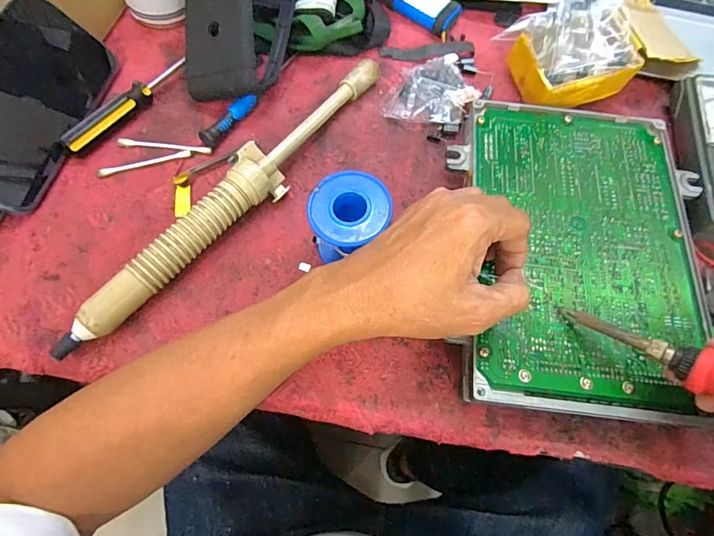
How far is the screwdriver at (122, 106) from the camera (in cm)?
35.8
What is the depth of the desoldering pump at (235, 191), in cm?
33.1
